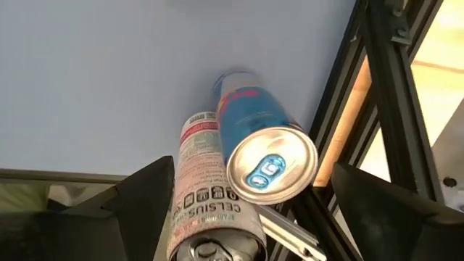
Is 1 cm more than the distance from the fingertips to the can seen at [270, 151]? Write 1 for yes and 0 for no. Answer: 0
